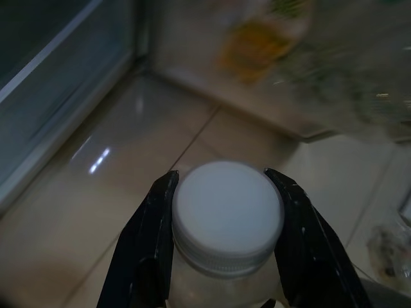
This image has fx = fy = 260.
Operator: In this image, is pixel column 152, row 240 over 3 cm away from the camera?
A: No B: Yes
Robot: B
Operator: Which one's nearer, pixel column 300, row 206 or pixel column 39, row 113?
A: pixel column 39, row 113 B: pixel column 300, row 206
Robot: B
Operator: Need depth of the white-capped bottle at column 226, row 211 from the camera.
A: 18.0 cm B: 7.8 cm C: 11.8 cm
Robot: B
Operator: Give me the range from the camera to pixel column 206, row 213.
A: 7.8 cm B: 17.1 cm C: 5.2 cm D: 11.5 cm
Robot: A
